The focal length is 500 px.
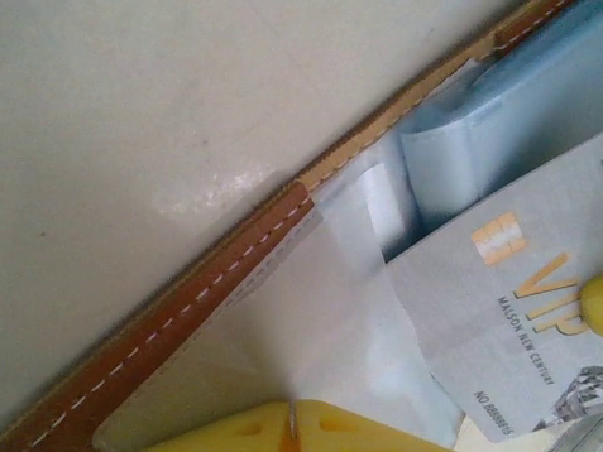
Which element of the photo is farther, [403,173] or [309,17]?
[403,173]

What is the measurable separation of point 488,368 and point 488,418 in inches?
0.85

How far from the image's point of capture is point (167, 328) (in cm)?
7.0

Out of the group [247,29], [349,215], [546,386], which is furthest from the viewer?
[546,386]

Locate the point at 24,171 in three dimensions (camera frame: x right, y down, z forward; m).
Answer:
(-0.030, -0.006, 0.052)

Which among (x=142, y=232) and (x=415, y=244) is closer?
(x=142, y=232)

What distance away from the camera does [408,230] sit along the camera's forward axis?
9.9 cm

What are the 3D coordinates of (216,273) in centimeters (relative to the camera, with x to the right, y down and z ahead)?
(-1.2, 0.7, 7.2)

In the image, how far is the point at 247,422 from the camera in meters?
0.079

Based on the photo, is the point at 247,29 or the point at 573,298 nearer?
the point at 247,29

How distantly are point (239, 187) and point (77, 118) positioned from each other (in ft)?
0.079

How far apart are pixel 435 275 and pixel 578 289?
33 mm

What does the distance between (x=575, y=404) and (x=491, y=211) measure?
0.236 ft

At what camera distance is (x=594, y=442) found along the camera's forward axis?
0.982ft

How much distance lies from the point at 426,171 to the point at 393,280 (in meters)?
0.023

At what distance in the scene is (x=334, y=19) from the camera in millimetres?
71

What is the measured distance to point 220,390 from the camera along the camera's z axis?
3.22 inches

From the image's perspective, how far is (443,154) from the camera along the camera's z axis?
0.083 metres

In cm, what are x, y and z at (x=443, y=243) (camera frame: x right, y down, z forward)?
(2.6, 0.3, 9.2)

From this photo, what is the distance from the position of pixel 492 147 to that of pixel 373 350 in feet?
0.150

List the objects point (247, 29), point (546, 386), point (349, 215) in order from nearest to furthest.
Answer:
point (247, 29) < point (349, 215) < point (546, 386)

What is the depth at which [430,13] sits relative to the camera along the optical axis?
83 millimetres

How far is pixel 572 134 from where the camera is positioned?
9.8 cm
